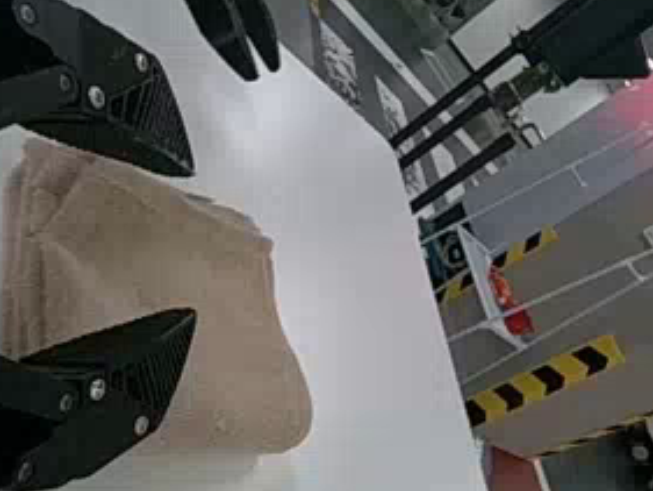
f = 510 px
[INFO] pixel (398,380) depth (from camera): 0.5m
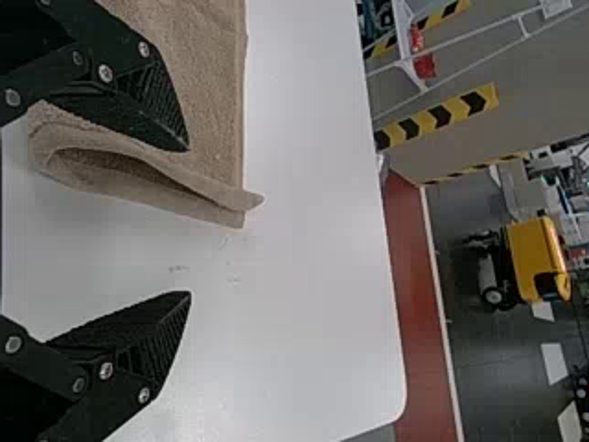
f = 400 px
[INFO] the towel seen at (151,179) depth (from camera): 0.3m
